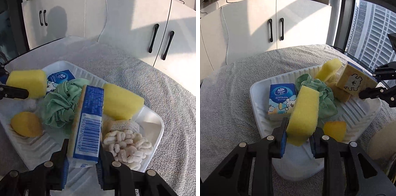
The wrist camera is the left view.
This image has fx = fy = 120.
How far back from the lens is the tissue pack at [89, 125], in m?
0.094 meters
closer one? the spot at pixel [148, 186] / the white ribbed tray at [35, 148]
the spot at pixel [148, 186]
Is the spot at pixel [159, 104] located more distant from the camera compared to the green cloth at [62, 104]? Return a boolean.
true
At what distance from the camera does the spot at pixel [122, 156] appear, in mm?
126 millimeters
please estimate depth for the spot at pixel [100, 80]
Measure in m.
0.236 meters
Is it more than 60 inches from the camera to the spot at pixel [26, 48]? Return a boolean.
false
